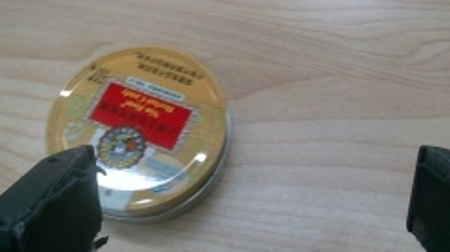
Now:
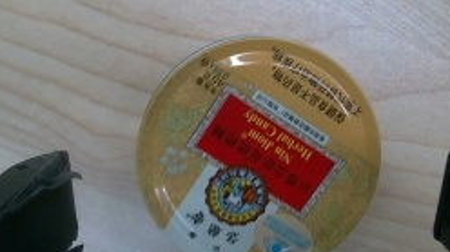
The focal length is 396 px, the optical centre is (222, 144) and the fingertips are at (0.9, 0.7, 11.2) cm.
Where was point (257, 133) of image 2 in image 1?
[131, 102]
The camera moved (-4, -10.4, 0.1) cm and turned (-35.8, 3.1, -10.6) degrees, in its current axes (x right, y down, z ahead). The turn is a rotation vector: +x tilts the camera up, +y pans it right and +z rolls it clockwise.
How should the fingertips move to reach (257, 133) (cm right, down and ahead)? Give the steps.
Same point in image 1: (131, 102)
Lens distortion: small
Without the rotation = (131, 102) rotated by (35.8, -3.1, 10.6) degrees = (113, -242)
Parallax in y = -242 - 133 = -375 px
Pixels from centre = -242 - 144 = -386 px
Depth = (focal length * move down - pixels from centre * move ahead) / parallax = (396 * (-10.4) - (-386) * 0.1) / (-375) = (-4118.4 - (-38.6)) / (-375) = -4079.8 / (-375) = 10.9 cm
Right of the camera = (x - centre x) * depth / focal length = (257 - 222) * 10.9 / 396 = 1.0 cm
Down from the camera = (y - centre y) * depth / focal length = (133 - 144) * 10.9 / 396 = -0.3 cm
Offset = (right, down, depth) - fingertips = (1.0, -0.3, 10.9) - (0.9, 0.7, 11.2) = (0.1, -1.0, -0.3) cm
Between the fingers? maybe
